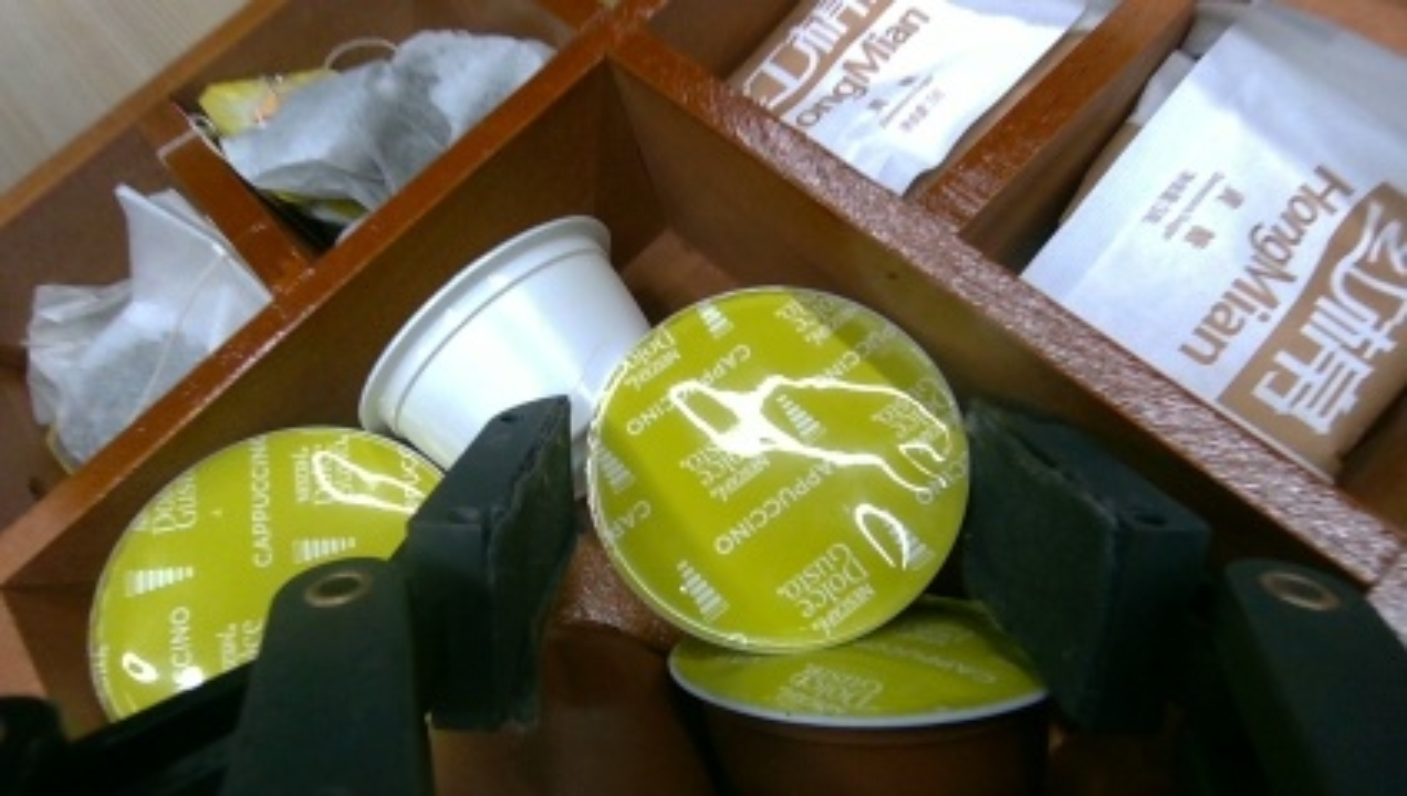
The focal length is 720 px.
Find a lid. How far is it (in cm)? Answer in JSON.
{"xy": [778, 439], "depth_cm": 10.1}
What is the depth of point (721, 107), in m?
0.11
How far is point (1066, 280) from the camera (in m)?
0.10
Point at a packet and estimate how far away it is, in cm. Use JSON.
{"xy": [1222, 257], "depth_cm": 9.7}
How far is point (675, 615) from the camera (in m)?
0.10
